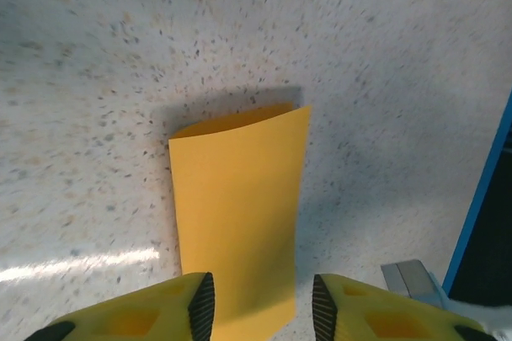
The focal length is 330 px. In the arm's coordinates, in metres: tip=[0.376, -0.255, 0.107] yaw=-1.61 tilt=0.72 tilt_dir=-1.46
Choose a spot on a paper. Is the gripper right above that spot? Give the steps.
Paper: at (237, 163)
Going straight down, the gripper lands at: (133, 181)
Offset right in the picture ≈ 0.059 m
Offset up in the picture ≈ -0.003 m
Picture right, in the arm's axes = (cos(yaw), sin(yaw)) = (cos(-1.61), sin(-1.61)) = (-0.039, -0.999)
Picture up, in the arm's axes = (-sin(yaw), cos(yaw)) = (0.999, -0.039)
Move = offset right × picture right + offset up × picture up = 0.059 × (-0.039, -0.999) + (-0.003) × (0.999, -0.039) = (-0.005, -0.059) m
Target = tip + move = (0.376, -0.255) + (-0.005, -0.059) = (0.371, -0.314) m
Distance to move = √((-0.005)² + (-0.059)²) = 0.059 m
Lined up (within 0.02 m)? 0.059 ≥ 0.02, so no
